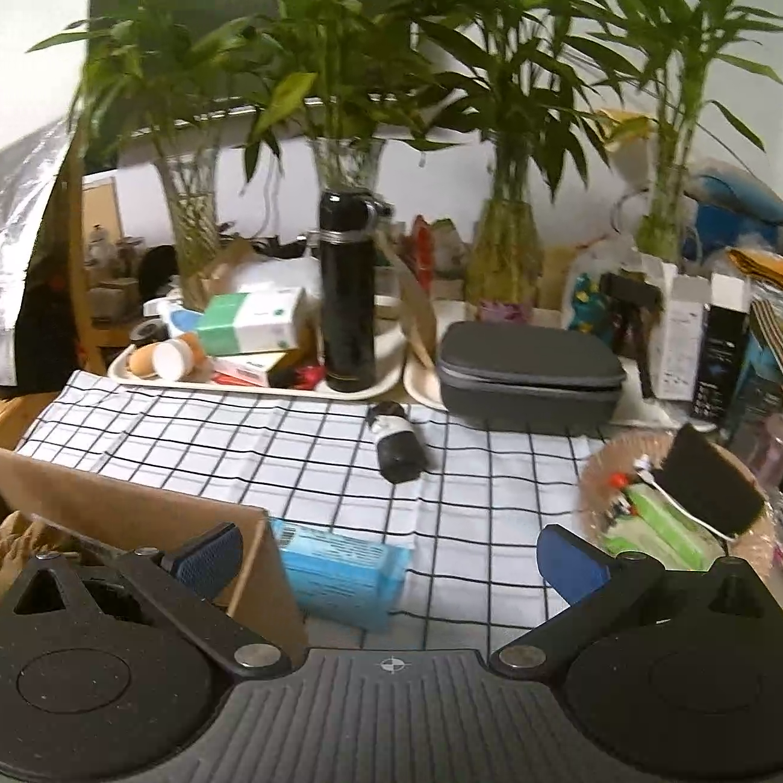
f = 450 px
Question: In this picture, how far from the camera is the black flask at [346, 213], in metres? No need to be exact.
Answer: 0.43 metres.

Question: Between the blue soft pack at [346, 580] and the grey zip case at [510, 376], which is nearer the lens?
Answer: The blue soft pack.

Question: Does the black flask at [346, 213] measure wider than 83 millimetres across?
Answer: Nope.

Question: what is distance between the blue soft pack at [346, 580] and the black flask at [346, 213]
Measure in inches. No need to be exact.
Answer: 14 inches.

